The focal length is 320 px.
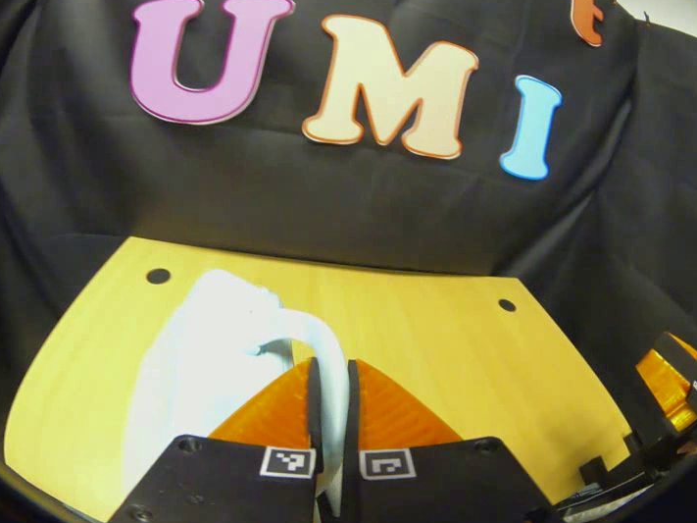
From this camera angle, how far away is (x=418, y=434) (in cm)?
8.3

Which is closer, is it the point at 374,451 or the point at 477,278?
the point at 374,451

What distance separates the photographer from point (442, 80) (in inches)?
15.90

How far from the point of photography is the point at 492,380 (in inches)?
18.69

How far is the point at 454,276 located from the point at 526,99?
483 millimetres

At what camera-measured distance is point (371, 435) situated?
83mm

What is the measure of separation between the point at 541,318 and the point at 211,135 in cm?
82.2

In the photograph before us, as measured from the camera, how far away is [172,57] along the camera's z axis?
0.323 meters

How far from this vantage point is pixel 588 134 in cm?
47.7

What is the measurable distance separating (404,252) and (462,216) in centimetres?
14.9

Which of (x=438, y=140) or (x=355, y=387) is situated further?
(x=438, y=140)

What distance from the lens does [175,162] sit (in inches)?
18.34

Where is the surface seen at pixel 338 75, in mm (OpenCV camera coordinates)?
(-13, -312, 388)

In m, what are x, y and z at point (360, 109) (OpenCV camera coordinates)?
(0.020, -0.266, 0.432)

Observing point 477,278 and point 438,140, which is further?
point 477,278

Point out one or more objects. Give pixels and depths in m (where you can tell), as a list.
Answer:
- pale blue suitcase lid (193, 358)
- table (438, 348): 0.528 m

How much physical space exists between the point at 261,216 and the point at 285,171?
0.378 feet

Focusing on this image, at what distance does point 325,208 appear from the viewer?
564 mm
